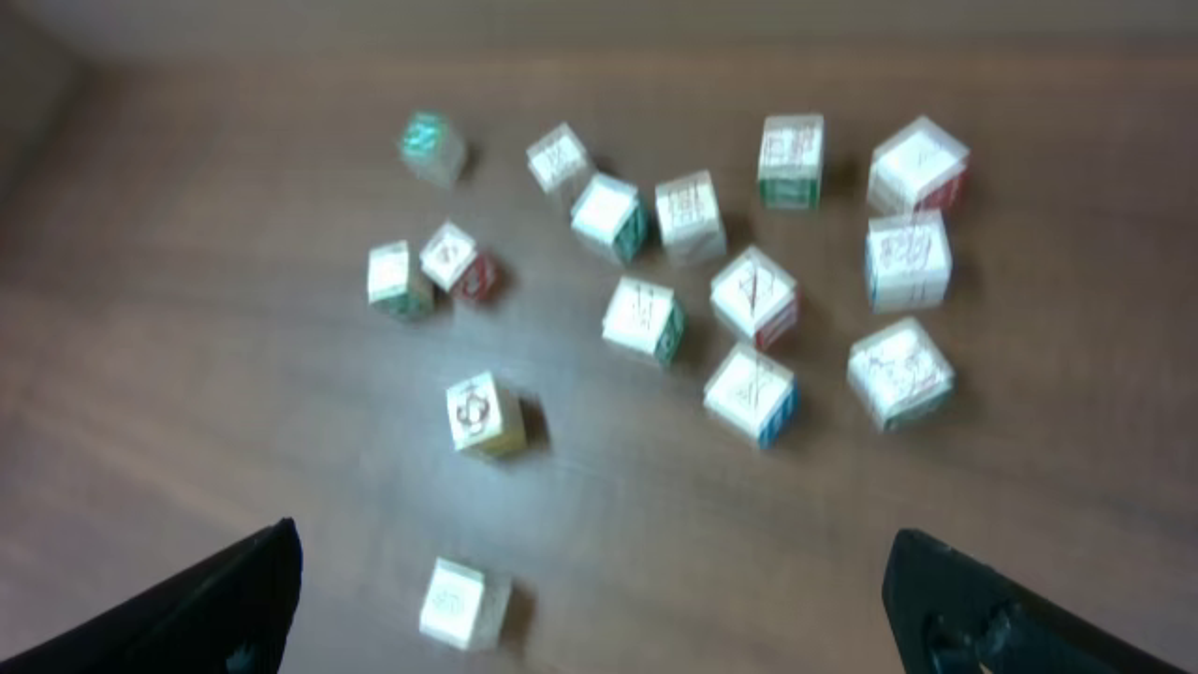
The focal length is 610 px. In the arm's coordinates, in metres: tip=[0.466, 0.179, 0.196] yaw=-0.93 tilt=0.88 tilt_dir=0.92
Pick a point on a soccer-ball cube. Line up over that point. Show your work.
Soccer-ball cube: at (918, 167)
Spot straight below the gripper: (733, 583)
Gap right in the image ≈ 0.103 m
Gap up in the image ≈ 0.179 m
Image right, in the arm's axes = (cos(yaw), sin(yaw)) = (cos(-0.93), sin(-0.93)) = (0.598, -0.802)
Image up, in the arm's axes = (-sin(yaw), cos(yaw)) = (0.802, 0.598)
Move = gap right × image right + gap up × image up = 0.103 × (0.598, -0.802) + 0.179 × (0.802, 0.598) = (0.205, 0.024) m
New position = tip + move = (0.466, 0.179) + (0.205, 0.024) = (0.671, 0.203) m
Length of the move = √(0.205² + 0.024²) = 0.206 m
Already lined up (within 0.02 m)? 0.206 ≥ 0.02, so no
